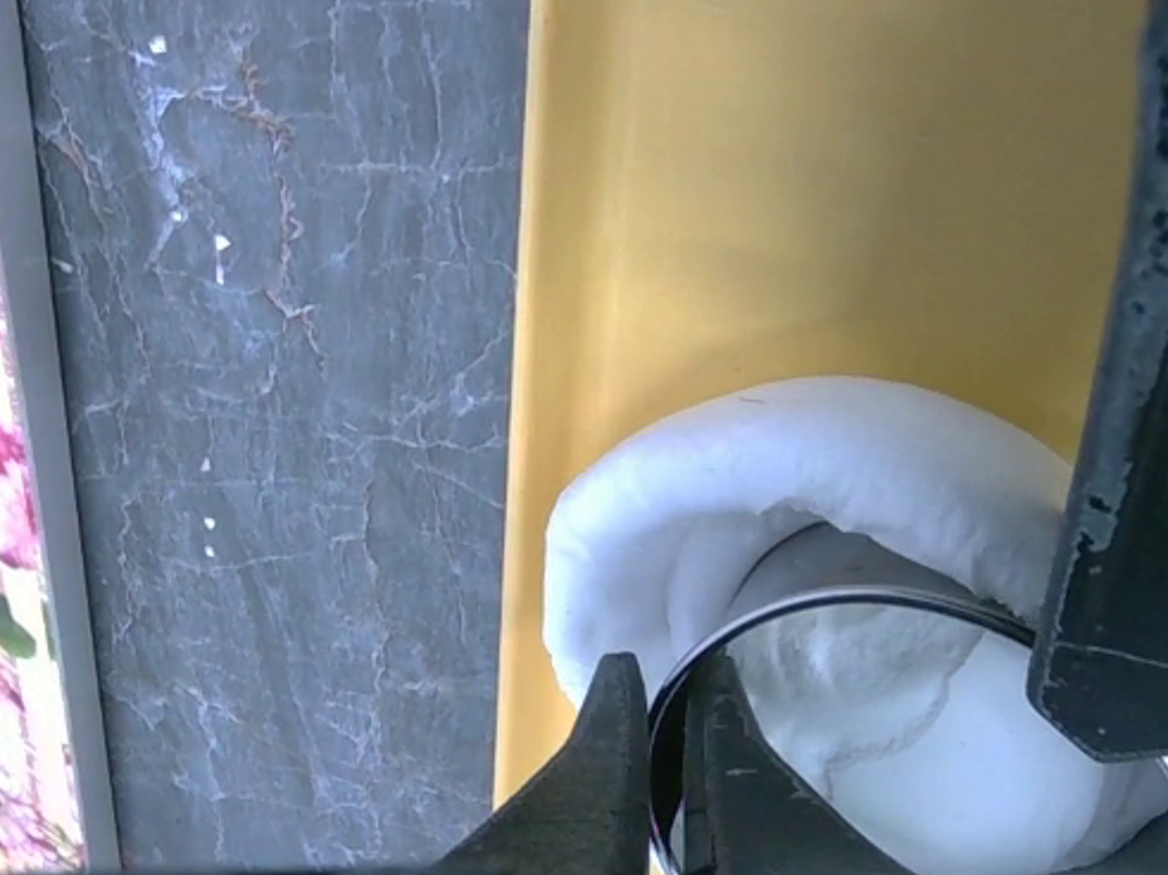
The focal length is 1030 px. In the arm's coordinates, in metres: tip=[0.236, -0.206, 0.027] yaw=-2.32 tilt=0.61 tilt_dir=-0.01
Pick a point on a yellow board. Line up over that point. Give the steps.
Yellow board: pixel (829, 150)
Spot straight below the gripper: (729, 617)
Error right in the picture ~ 0.013 m
Error up in the picture ~ 0.071 m
Picture right, in the arm's axes = (cos(yaw), sin(yaw)) = (cos(-2.32), sin(-2.32)) = (-0.681, -0.732)
Picture up, in the arm's axes = (-sin(yaw), cos(yaw)) = (0.732, -0.681)
Move = error right * picture right + error up * picture up = 0.013 * (-0.681, -0.732) + 0.071 * (0.732, -0.681) = (0.043, -0.058) m
Goal = tip + move = (0.236, -0.206) + (0.043, -0.058) = (0.279, -0.264) m
Distance to move = sqrt(0.043**2 + (-0.058)**2) = 0.072 m
Lined up before moving (within 0.02 m)? 0.072 >= 0.02, so no
